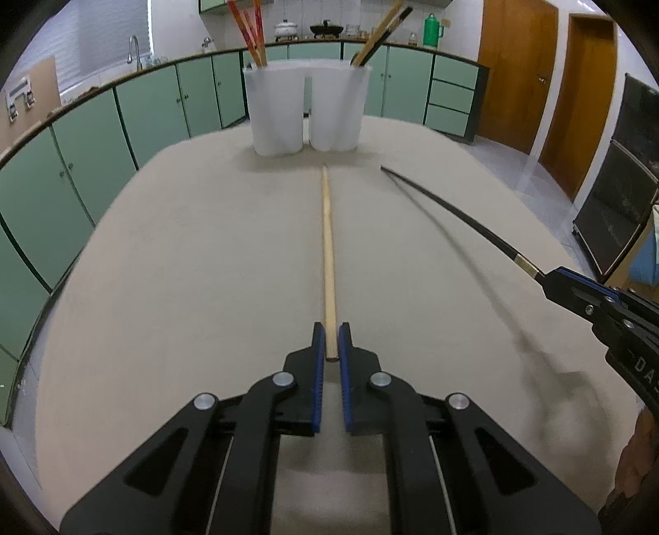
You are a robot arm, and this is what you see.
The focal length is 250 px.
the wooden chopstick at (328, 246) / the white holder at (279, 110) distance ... 7.5 inches
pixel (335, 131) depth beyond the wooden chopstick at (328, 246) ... 4.2 inches
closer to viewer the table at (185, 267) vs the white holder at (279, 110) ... The table
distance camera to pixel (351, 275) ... 6.7 inches
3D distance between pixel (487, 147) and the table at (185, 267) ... 101.7 inches
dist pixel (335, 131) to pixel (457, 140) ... 82.0 inches
